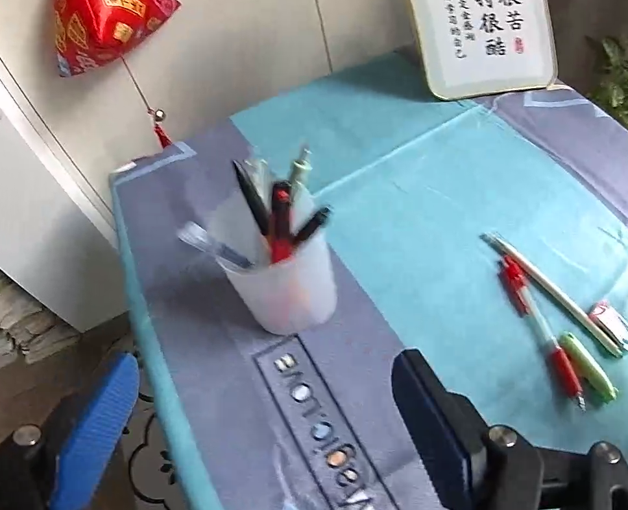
Looking through the camera, the red ornament seen at 106,9 is about 35.0 centimetres away.
Looking through the camera, pixel 566,187 is about 33.3 centimetres away.
Looking through the camera, pixel 198,499 is about 23.0 centimetres away.
Looking through the camera, the translucent white cup seen at 289,284 is about 24.3 centimetres away.
Looking through the camera, pixel 462,482 is about 6.7 centimetres away.
Looking through the camera, pixel 534,269 is about 28.7 centimetres away.
